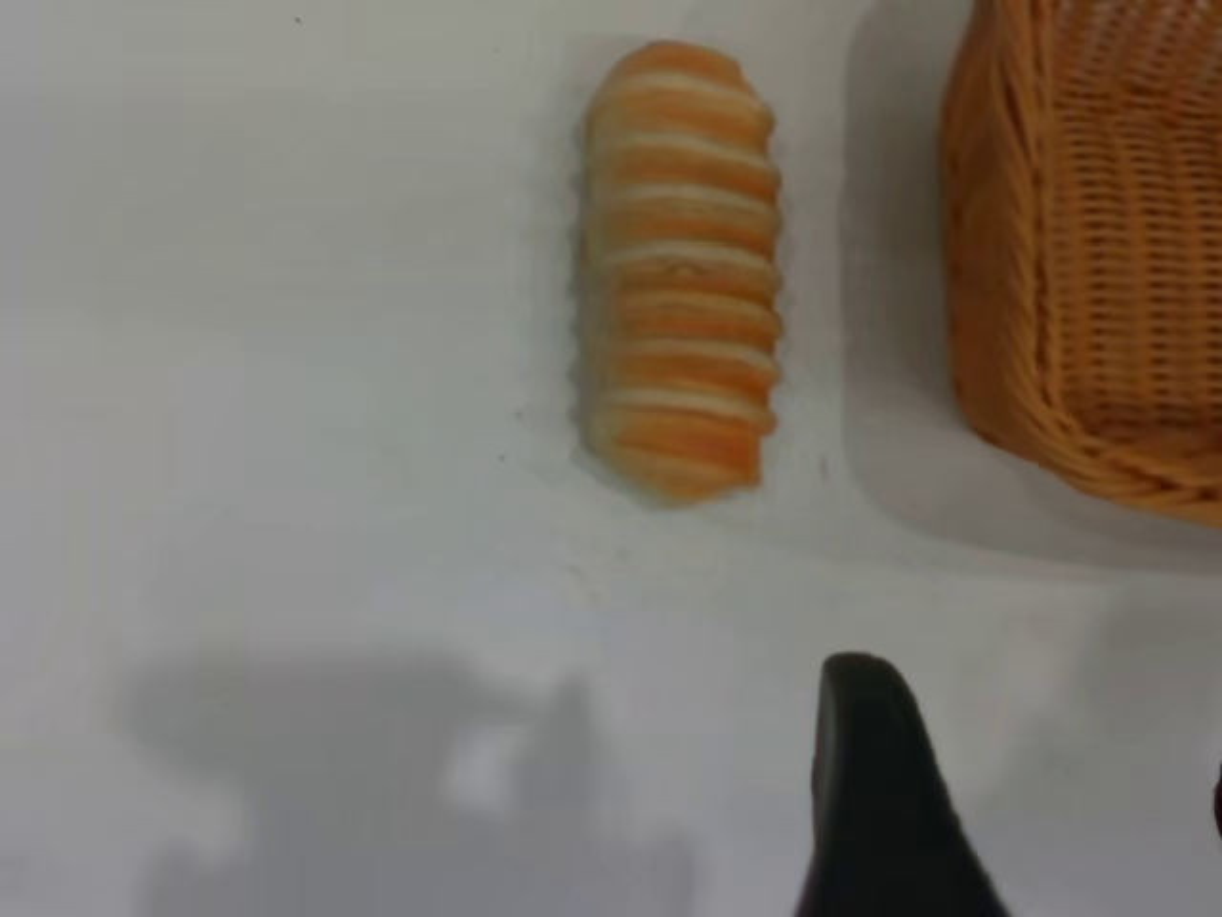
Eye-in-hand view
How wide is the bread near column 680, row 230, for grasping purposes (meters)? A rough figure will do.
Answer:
Probably around 0.06m.
